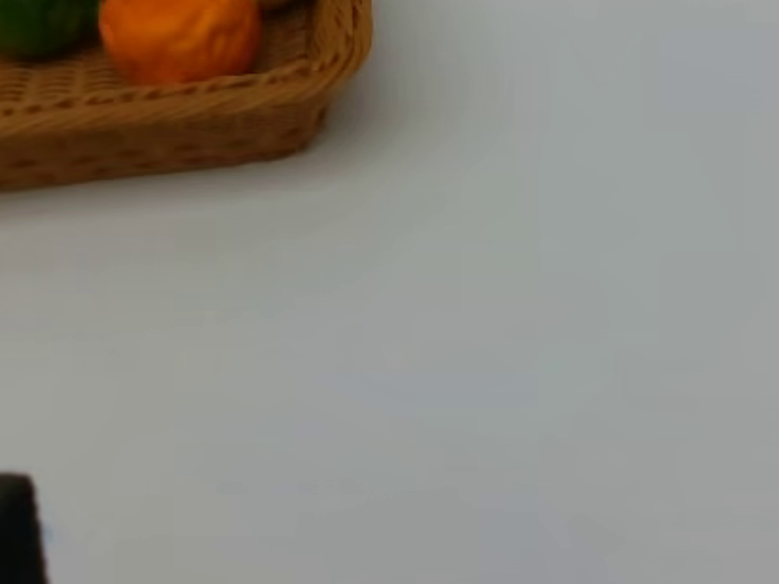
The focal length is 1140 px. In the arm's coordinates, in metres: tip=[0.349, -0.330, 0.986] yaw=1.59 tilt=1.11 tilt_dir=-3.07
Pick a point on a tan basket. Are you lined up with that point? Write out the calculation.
Tan basket: pixel (76, 139)
Spot straight below the gripper: below the image
Gap right in the image ≈ -0.175 m
Gap up in the image ≈ 0.306 m
Image right, in the arm's axes = (cos(yaw), sin(yaw)) = (cos(1.59), sin(1.59)) = (-0.019, 1.000)
Image up, in the arm's axes = (-sin(yaw), cos(yaw)) = (-1.000, -0.019)
Move = gap right × image right + gap up × image up = -0.175 × (-0.019, 1.000) + 0.306 × (-1.000, -0.019) = (-0.303, -0.181) m
New position = tip + move = (0.349, -0.330) + (-0.303, -0.181) = (0.046, -0.511) m
Distance to move = √((-0.303)² + (-0.181)²) = 0.353 m
Lined up (within 0.02 m)? 0.353 ≥ 0.02, so no
